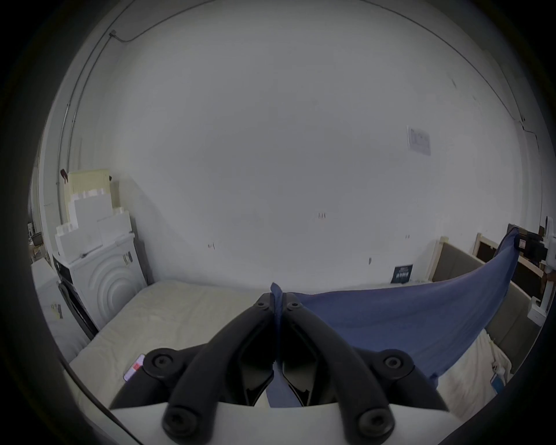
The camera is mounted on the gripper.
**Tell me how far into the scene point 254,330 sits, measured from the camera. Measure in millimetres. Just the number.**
68

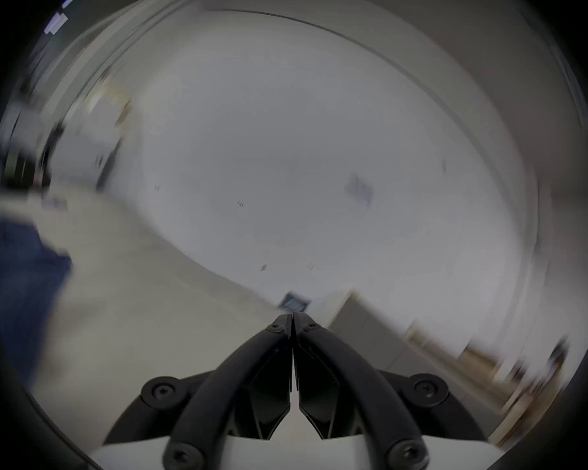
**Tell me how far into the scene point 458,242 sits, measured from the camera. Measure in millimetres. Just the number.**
1425

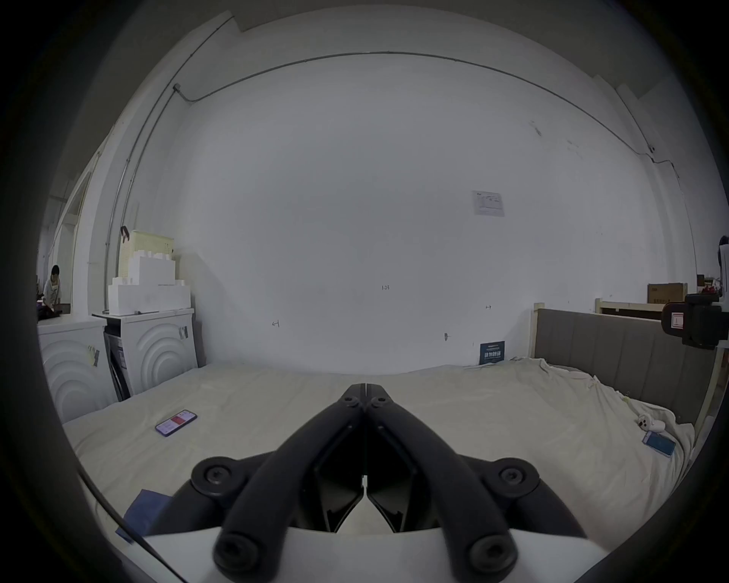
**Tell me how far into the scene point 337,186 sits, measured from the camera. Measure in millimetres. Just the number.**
1179

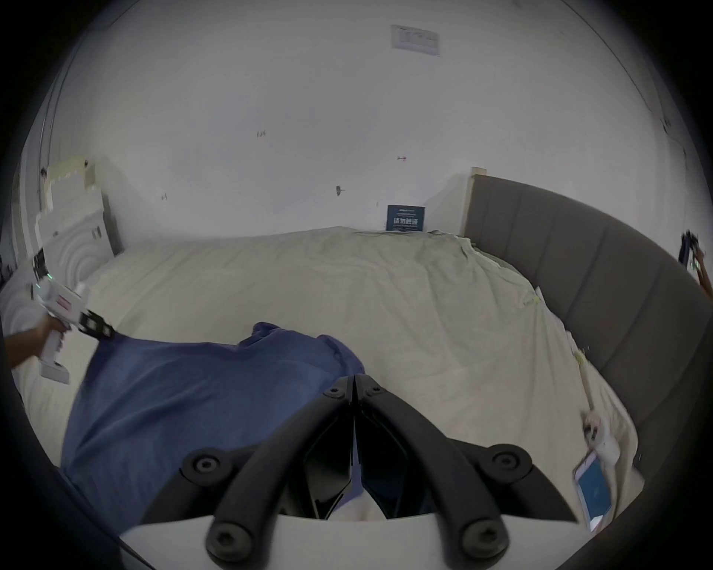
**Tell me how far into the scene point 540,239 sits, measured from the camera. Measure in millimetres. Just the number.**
427

